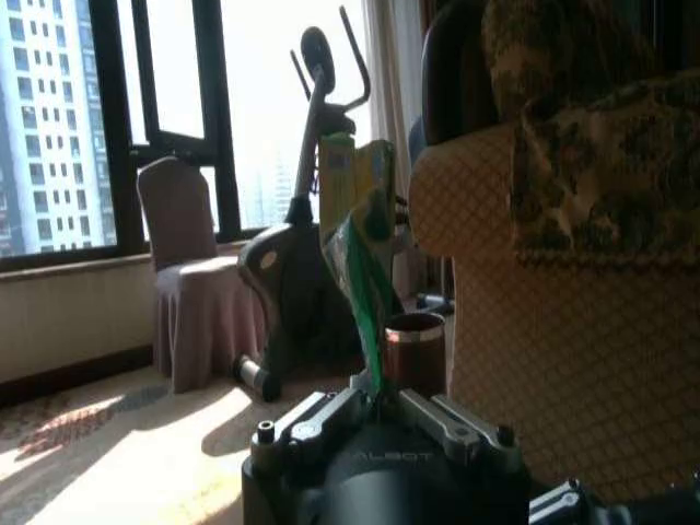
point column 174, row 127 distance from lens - 239 cm
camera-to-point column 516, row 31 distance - 75 cm
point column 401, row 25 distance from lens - 333 cm
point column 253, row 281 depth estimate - 165 cm
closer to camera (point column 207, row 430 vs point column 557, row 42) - point column 557, row 42
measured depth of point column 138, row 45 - 223 cm
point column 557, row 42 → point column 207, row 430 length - 140 cm
